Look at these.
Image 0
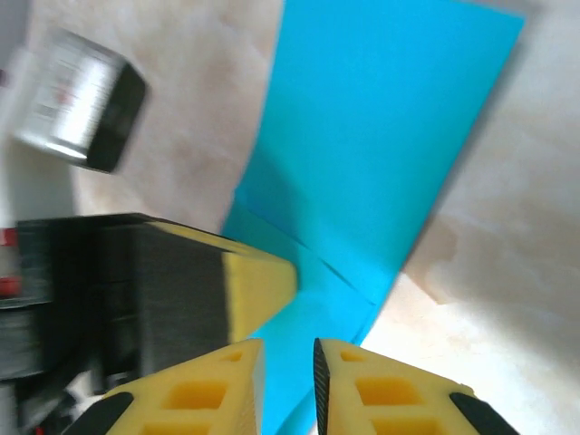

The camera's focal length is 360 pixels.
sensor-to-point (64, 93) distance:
12.1 centimeters.
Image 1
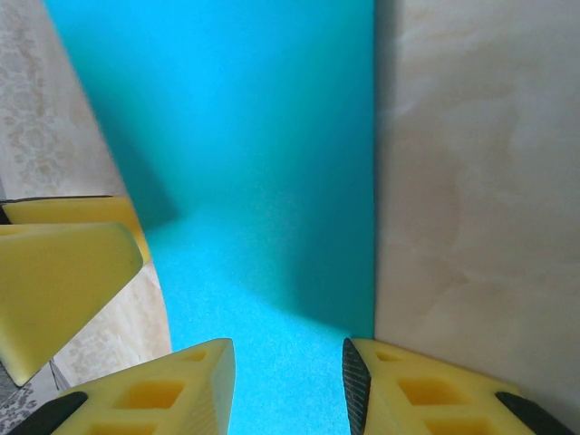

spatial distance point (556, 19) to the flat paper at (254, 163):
6.9 centimeters.
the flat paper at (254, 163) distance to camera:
9.8 centimeters.
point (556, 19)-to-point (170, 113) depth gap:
6.7 centimeters.
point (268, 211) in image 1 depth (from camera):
10.0 centimeters.
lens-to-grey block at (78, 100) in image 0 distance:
12.2 centimeters.
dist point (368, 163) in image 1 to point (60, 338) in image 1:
8.2 centimeters.
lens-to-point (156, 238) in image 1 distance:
14.7 centimeters.
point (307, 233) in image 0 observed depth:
15.7 centimeters.
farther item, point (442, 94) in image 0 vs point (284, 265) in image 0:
Point (284, 265) in image 0.
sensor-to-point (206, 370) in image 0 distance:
7.2 centimeters.
